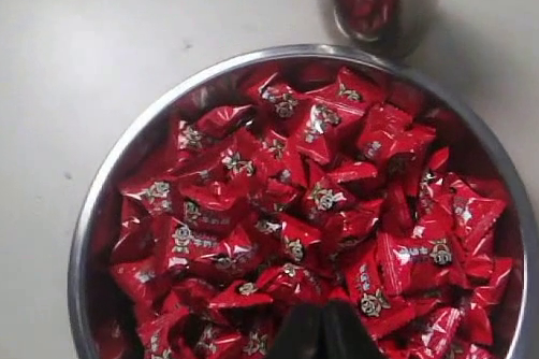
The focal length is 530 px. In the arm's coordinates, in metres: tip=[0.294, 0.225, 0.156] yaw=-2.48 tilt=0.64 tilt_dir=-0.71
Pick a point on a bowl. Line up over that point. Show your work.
Bowl: pixel (98, 306)
Spot straight below the gripper: (362, 343)
Offset right in the image: about -0.135 m
Offset up in the image: about 0.017 m
Image right, in the arm's axes = (cos(yaw), sin(yaw)) = (cos(-2.48), sin(-2.48)) = (-0.789, -0.614)
Image up, in the arm's axes = (-sin(yaw), cos(yaw)) = (0.614, -0.789)
Move = offset right * image right + offset up * image up = -0.135 * (-0.789, -0.614) + 0.017 * (0.614, -0.789) = (0.117, 0.069) m
Target = tip + move = (0.294, 0.225) + (0.117, 0.069) = (0.411, 0.294) m
Distance to move = sqrt(0.117^2 + 0.069^2) = 0.136 m
Lined up before moving (within 0.02 m)? 0.136 >= 0.02, so no
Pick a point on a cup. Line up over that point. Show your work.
Cup: pixel (377, 5)
Spot straight below the gripper: (362, 343)
Offset right in the image: about 0.011 m
Offset up in the image: about 0.167 m
Image right, in the arm's axes = (cos(yaw), sin(yaw)) = (cos(-2.48), sin(-2.48)) = (-0.789, -0.614)
Image up, in the arm's axes = (-sin(yaw), cos(yaw)) = (0.614, -0.789)
Move = offset right * image right + offset up * image up = 0.011 * (-0.789, -0.614) + 0.167 * (0.614, -0.789) = (0.094, -0.139) m
Target = tip + move = (0.294, 0.225) + (0.094, -0.139) = (0.388, 0.086) m
Distance to move = sqrt(0.094^2 + (-0.139)^2) = 0.168 m
Lined up before moving (within 0.02 m)? 0.168 >= 0.02, so no
